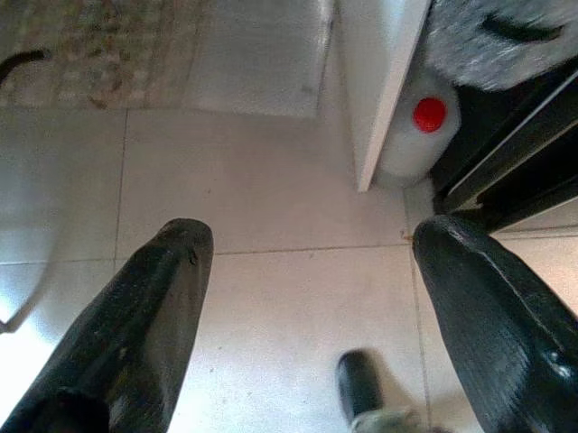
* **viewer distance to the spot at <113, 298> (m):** 0.063
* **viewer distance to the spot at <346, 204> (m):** 0.695
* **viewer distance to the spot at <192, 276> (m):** 0.083
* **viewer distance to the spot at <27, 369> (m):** 0.657
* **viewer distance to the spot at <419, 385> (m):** 0.614
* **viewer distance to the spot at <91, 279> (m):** 0.688
